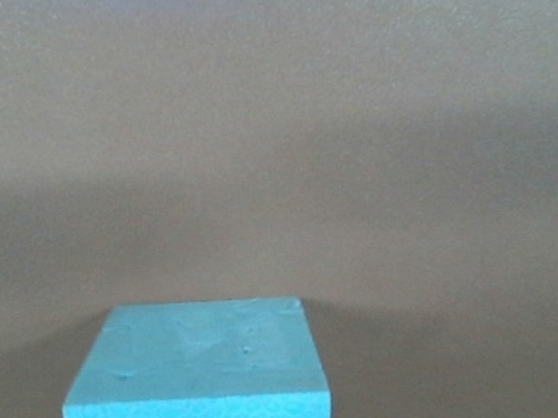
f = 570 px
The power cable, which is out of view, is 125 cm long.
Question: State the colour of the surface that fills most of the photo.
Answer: Greyish brown

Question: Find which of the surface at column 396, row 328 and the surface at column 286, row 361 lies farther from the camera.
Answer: the surface at column 396, row 328

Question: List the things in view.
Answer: A block and a plain flat surface

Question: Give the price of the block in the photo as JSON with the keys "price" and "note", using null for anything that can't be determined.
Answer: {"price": null, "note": "The price can't be told from the photo."}

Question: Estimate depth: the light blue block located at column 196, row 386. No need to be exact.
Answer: 5 in

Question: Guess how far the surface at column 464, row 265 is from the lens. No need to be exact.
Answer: 7 in

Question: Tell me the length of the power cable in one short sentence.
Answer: The power cable is 125 cm long.

